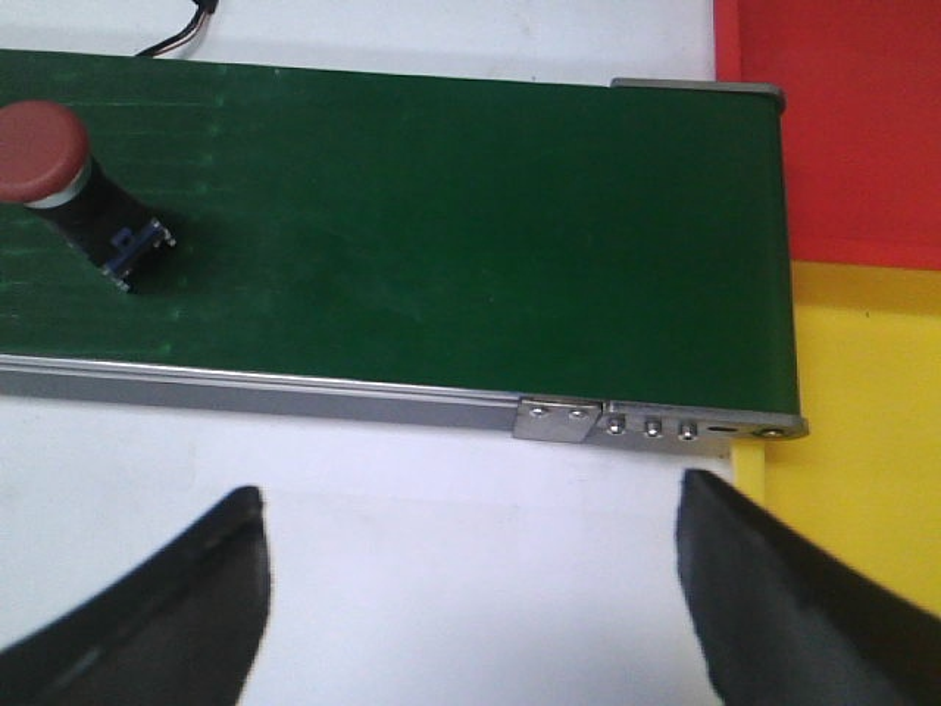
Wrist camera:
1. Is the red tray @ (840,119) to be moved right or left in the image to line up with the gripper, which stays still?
left
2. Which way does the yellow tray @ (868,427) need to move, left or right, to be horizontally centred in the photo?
left
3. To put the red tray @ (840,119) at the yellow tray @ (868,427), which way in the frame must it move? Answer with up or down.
down
